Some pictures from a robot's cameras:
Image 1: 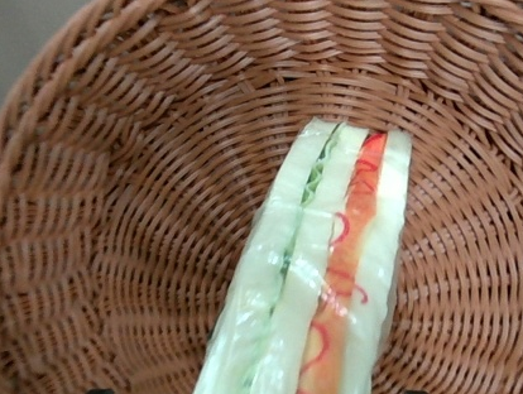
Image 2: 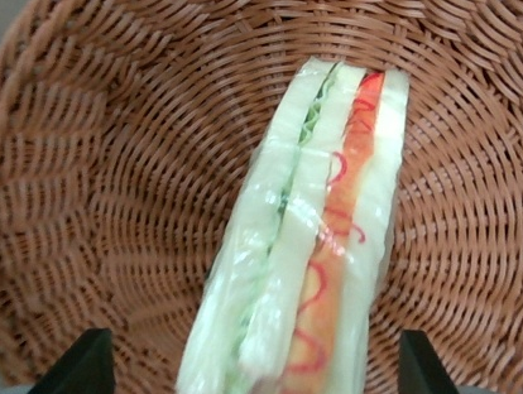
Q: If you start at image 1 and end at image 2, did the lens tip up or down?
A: down
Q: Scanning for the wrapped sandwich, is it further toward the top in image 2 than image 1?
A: yes
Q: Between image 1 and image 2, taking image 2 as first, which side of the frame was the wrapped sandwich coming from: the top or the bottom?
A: the top
